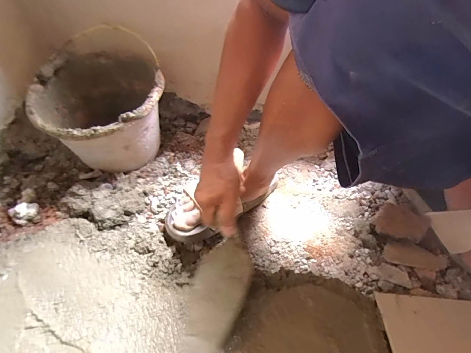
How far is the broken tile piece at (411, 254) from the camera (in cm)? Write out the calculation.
Endpoints: (383, 251), (447, 262)
Real size ~ 11.8 cm
Size in the image = sqrt((447 - 383)**2 + (262 - 251)**2) = 65 px
Focal length ~ 260 px
Distance from the camera = focal length * real size / size in the image = 260 * 11.8 / 65 = 47.2 cm
